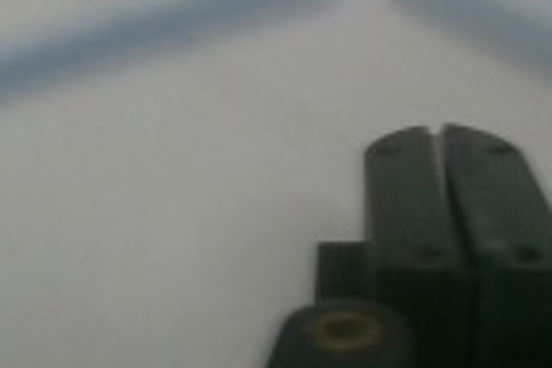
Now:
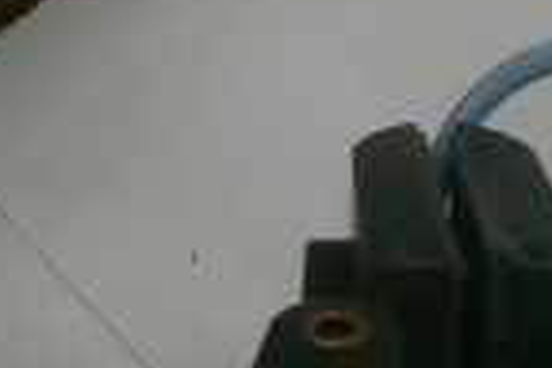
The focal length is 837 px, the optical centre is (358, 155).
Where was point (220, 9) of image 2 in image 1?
out of view
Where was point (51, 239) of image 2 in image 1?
out of view
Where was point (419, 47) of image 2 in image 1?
out of view
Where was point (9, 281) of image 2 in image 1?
out of view
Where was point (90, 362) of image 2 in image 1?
out of view
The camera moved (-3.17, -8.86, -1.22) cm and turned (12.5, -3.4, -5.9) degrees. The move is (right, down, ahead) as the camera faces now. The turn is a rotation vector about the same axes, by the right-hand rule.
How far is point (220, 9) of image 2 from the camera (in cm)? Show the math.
Match in image 1: out of view, so can't triangulate
Depth by eye ≈ 26.7 cm
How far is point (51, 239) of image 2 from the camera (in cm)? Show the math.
Match in image 1: out of view, so can't triangulate
Depth by eye ≈ 22.9 cm
